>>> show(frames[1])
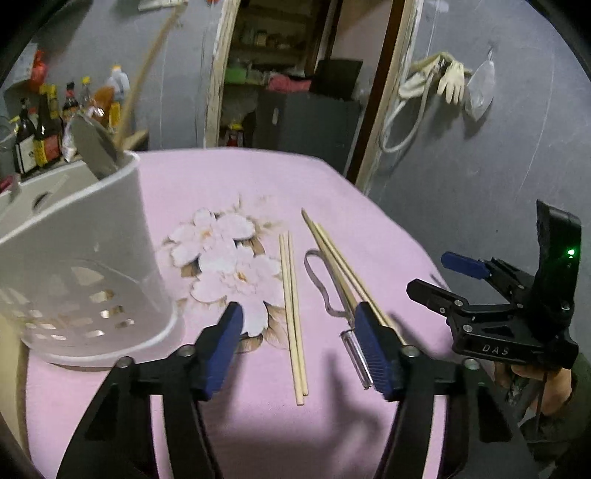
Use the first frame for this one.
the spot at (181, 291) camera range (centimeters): 18
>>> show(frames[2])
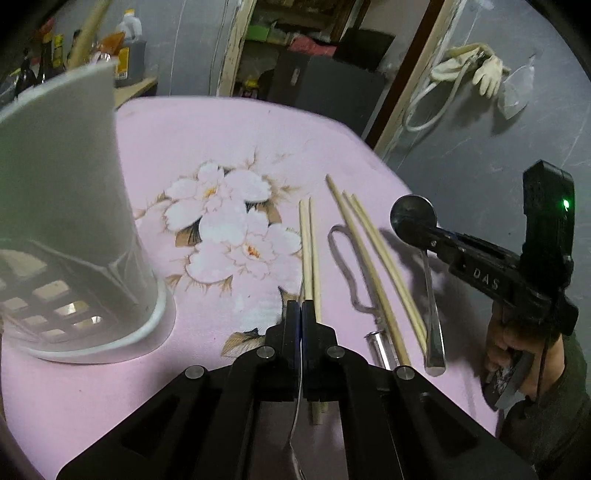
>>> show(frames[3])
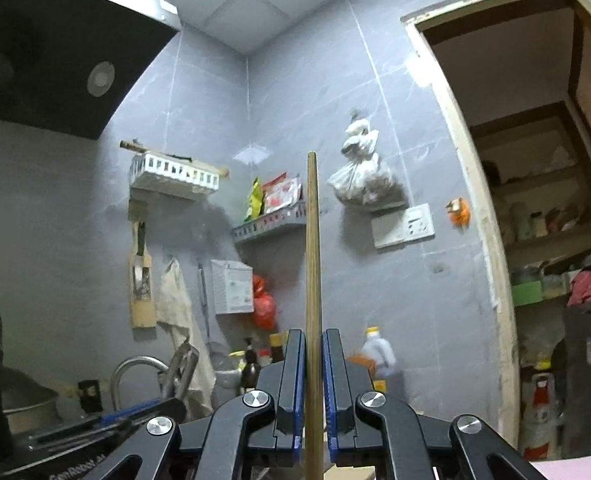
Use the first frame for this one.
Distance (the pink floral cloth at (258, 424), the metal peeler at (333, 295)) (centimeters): 13
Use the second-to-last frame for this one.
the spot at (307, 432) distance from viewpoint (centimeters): 9
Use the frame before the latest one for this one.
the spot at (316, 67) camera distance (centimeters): 81
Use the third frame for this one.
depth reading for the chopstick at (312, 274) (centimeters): 15
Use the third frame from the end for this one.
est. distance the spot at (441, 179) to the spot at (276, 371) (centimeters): 92
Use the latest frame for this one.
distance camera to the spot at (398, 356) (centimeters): 75
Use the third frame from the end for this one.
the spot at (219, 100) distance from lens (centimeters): 61
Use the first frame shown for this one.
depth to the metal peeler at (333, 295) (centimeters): 21
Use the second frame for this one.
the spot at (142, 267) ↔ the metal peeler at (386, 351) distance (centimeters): 15
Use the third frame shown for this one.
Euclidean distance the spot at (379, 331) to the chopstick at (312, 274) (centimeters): 72
